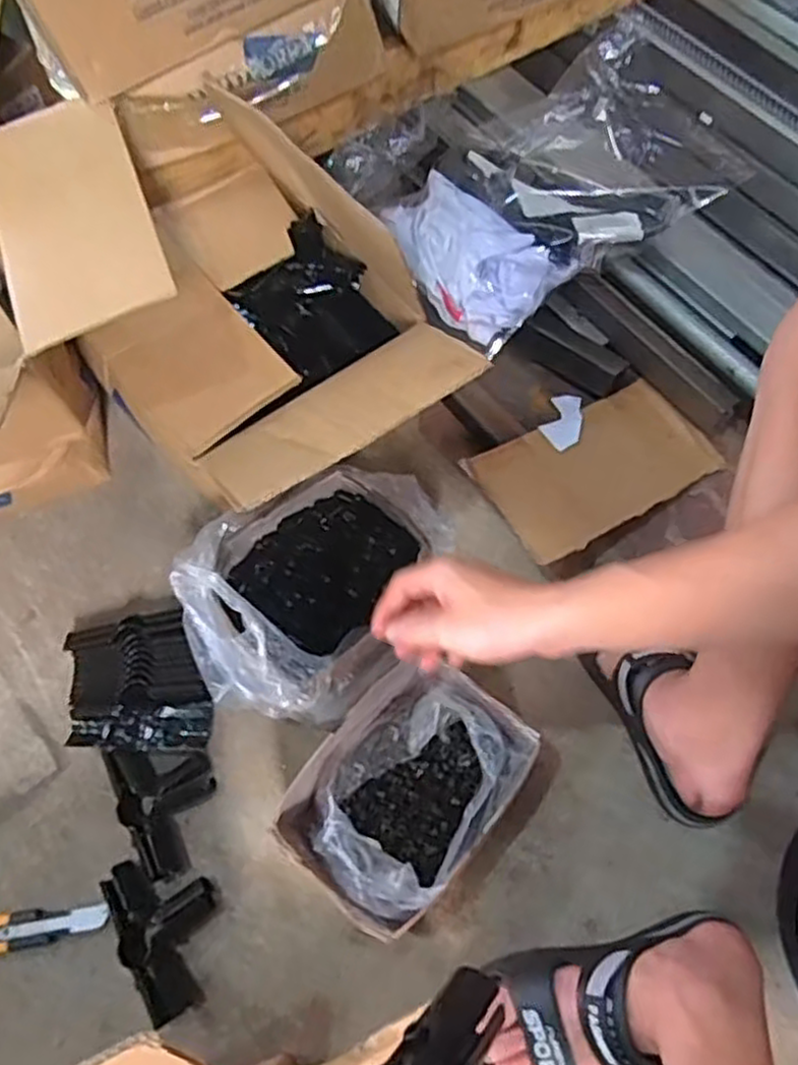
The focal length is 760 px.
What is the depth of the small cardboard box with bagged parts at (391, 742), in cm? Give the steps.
Edge pixels: (486, 691), (326, 890)
Actual span ≈ 22.9 cm
Span in the image = √((486 − 326)² + (890 − 691)²) = 255 px
Depth = focal length × actual span / span in the image = 760 × 22.9 / 255 = 68.3 cm
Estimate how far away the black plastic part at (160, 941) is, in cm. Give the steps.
Edge pixels: (153, 880), (154, 1029)
Actual span ≈ 13.2 cm
Span in the image = √((154 − 153)² + (1029 − 880)²) = 149 px
Depth = focal length × actual span / span in the image = 760 × 13.2 / 149 = 67.3 cm
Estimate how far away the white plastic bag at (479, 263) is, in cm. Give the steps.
Edge pixels: (384, 209), (533, 314)
Actual span ≈ 21.0 cm
Span in the image = √((533 − 384)² + (314 − 209)²) = 182 px
Depth = focal length × actual span / span in the image = 760 × 21.0 / 182 = 87.7 cm
